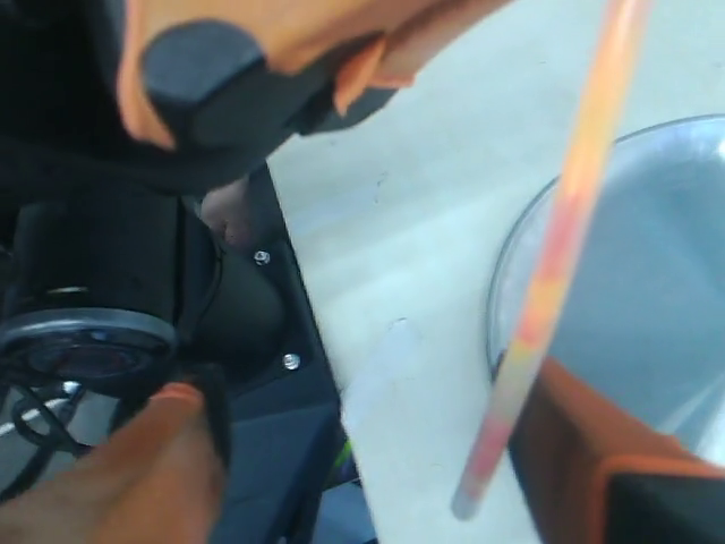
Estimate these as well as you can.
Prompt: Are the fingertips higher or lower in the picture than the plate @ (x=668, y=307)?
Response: Lower

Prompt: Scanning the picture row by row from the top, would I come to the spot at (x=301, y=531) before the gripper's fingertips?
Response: No

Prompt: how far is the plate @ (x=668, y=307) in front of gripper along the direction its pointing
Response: 16.7 cm

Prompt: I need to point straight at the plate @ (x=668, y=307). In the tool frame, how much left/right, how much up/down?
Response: Right: 16.4 cm, down: 6.0 cm

